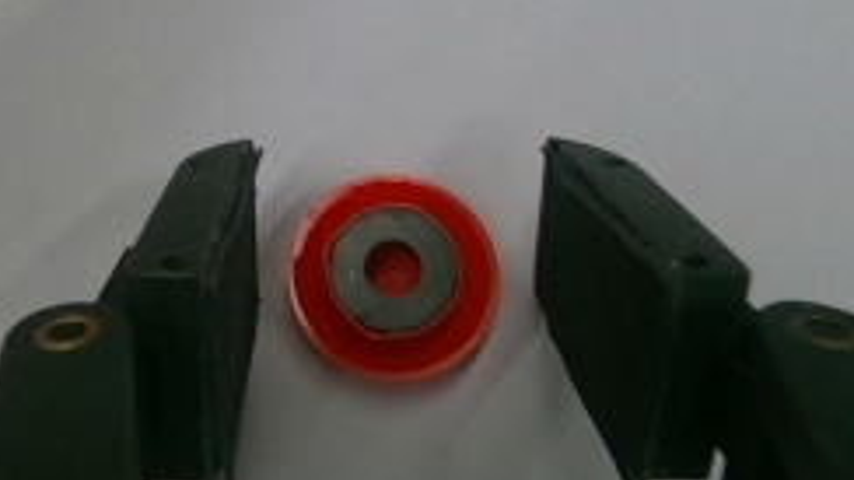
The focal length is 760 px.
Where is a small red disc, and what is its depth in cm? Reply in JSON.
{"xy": [393, 359], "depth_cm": 10.2}
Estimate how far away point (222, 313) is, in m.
0.075
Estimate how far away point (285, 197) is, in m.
0.117
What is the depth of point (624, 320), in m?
0.075
